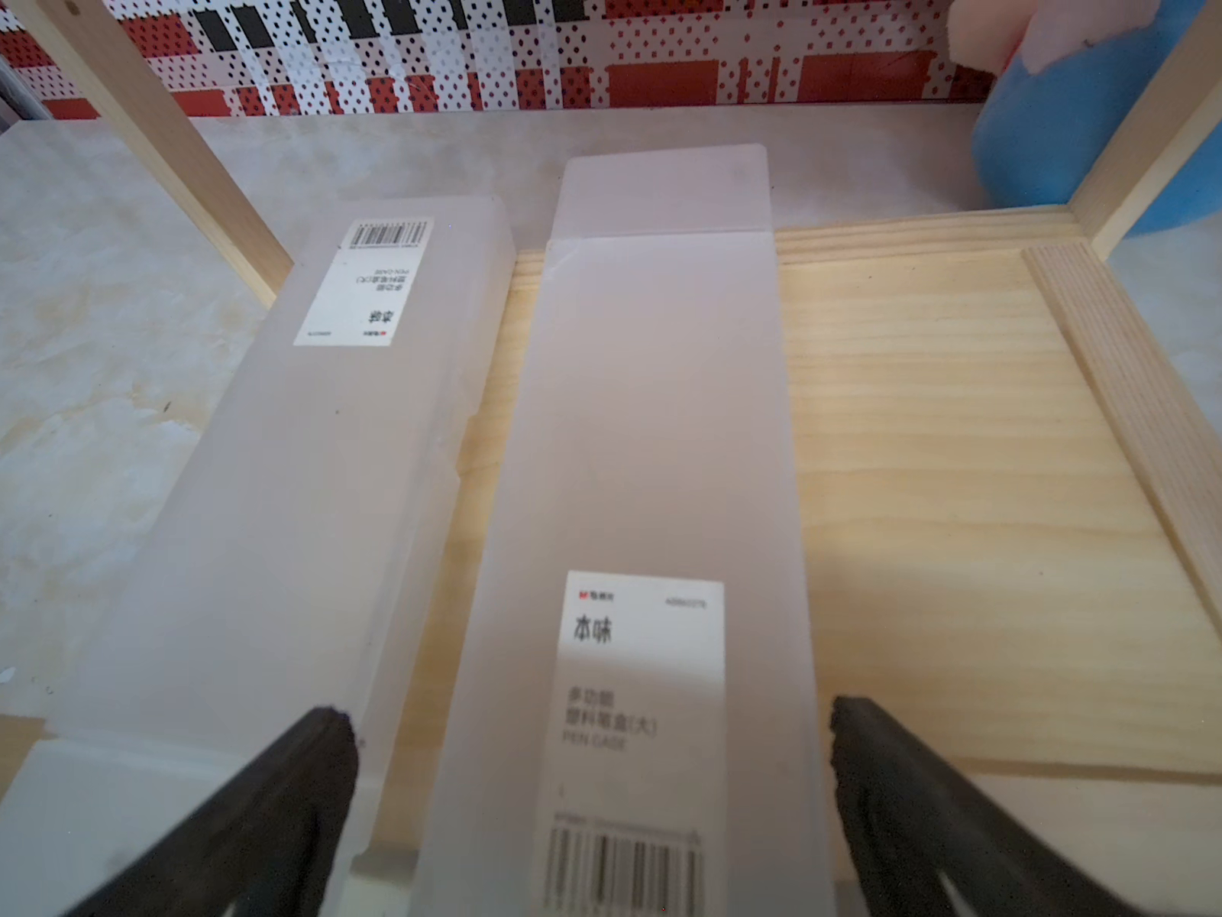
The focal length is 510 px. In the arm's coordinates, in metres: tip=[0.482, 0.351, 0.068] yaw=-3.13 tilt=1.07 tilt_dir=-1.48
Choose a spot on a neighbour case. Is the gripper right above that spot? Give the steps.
Neighbour case: pixel (337, 444)
Where the gripper would land: (588, 747)
Offset right in the picture ≈ -0.072 m
Offset up in the picture ≈ 0.072 m
Picture right, in the arm's axes = (cos(yaw), sin(yaw)) = (cos(-3.13), sin(-3.13)) = (-1.000, -0.012)
Picture up, in the arm's axes = (-sin(yaw), cos(yaw)) = (0.012, -1.000)
Move = offset right × picture right + offset up × picture up = -0.072 × (-1.000, -0.012) + 0.072 × (0.012, -1.000) = (0.073, -0.071) m
Target = tip + move = (0.482, 0.351) + (0.073, -0.071) = (0.555, 0.280) m
Length of the move = √(0.073² + (-0.071)²) = 0.102 m
Lined up (within 0.02 m)? 0.102 ≥ 0.02, so no
